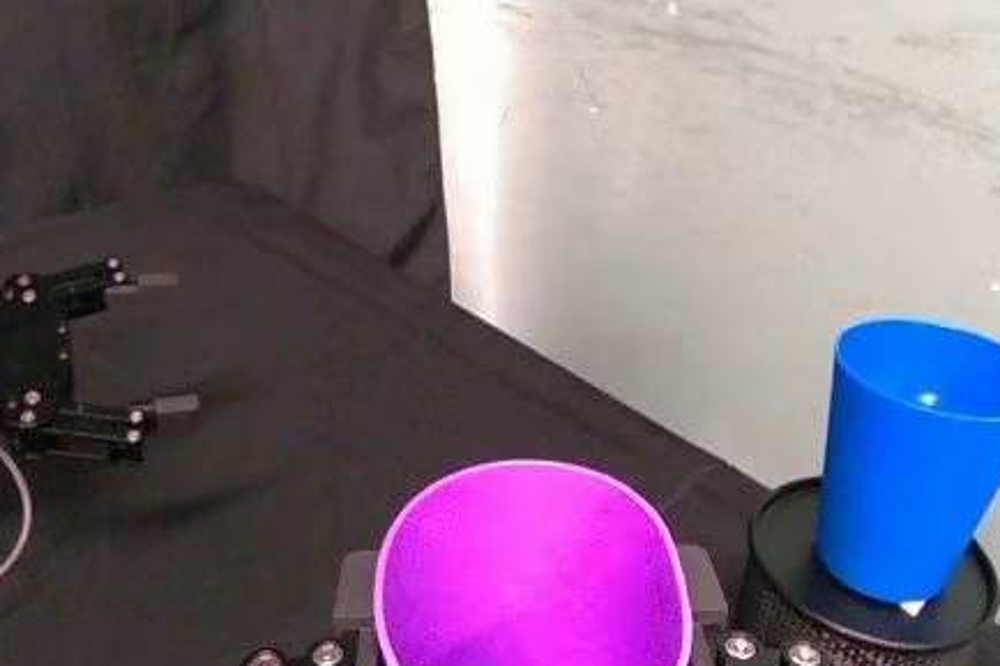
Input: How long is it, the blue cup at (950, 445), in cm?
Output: about 9.5 cm
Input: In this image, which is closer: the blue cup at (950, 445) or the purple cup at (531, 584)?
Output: the purple cup
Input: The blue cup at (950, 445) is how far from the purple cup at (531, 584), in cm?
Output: about 16.3 cm
